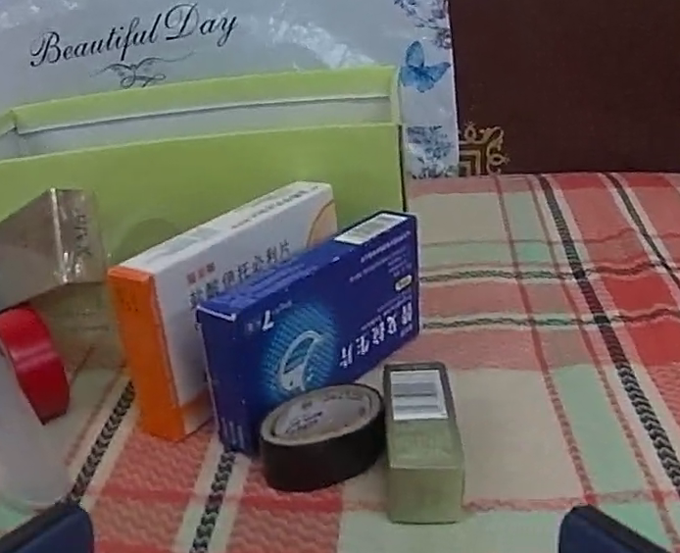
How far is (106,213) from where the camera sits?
339 mm

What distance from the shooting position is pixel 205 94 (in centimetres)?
46.8

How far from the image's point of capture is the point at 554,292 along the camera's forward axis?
1.157 ft

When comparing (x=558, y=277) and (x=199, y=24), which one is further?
(x=199, y=24)

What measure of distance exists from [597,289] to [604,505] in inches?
6.38

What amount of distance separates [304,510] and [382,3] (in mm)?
397

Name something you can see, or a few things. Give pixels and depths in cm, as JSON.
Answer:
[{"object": "black tape roll", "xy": [321, 435], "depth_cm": 22.9}, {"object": "blue box", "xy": [311, 334], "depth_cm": 26.3}, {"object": "green bar", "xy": [424, 446], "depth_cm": 21.3}]

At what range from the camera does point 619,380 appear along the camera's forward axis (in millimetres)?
276

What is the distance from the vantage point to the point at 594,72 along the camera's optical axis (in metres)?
0.51

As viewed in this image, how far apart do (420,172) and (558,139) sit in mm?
110

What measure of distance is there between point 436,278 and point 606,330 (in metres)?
0.10

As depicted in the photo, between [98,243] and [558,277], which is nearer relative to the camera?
[98,243]

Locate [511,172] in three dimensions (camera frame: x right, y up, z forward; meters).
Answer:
(0.132, 0.081, 0.546)

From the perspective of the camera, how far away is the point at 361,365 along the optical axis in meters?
0.29

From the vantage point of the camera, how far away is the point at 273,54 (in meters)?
0.52

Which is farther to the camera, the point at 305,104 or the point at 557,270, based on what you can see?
the point at 305,104

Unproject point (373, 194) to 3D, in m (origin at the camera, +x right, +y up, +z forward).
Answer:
(0.015, 0.037, 0.328)

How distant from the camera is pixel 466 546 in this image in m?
0.20
